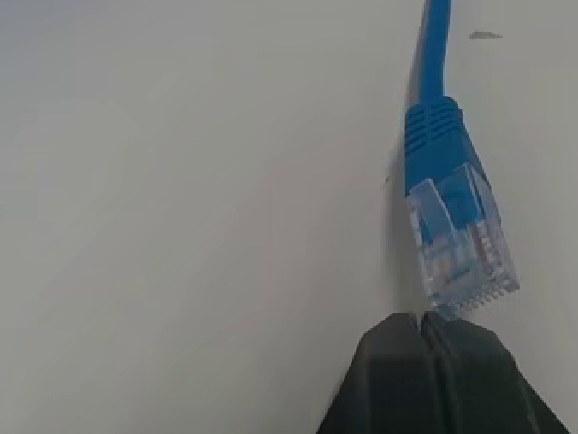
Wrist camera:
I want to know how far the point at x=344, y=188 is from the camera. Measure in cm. about 12.4 cm
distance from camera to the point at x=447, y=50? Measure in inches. about 5.7 in
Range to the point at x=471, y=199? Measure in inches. about 3.9 in
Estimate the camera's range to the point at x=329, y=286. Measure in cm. about 11.2 cm
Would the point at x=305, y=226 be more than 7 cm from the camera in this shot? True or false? true
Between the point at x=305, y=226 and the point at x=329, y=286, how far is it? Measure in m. about 0.013 m
